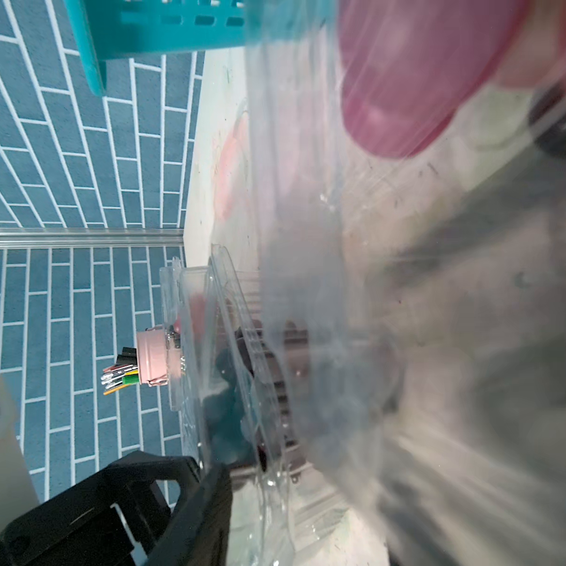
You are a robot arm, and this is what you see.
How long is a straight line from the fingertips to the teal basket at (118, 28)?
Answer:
Distance from the fingertips to the teal basket at (118, 28): 0.195 meters.
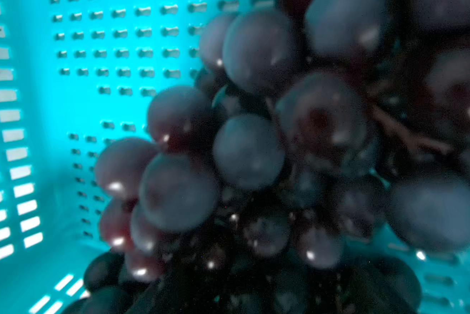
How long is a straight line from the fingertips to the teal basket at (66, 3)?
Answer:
Distance from the fingertips to the teal basket at (66, 3): 0.156 meters.
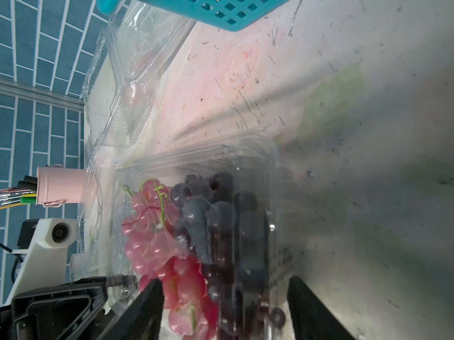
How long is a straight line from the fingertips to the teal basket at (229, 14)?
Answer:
Distance from the fingertips to the teal basket at (229, 14): 0.179 meters.
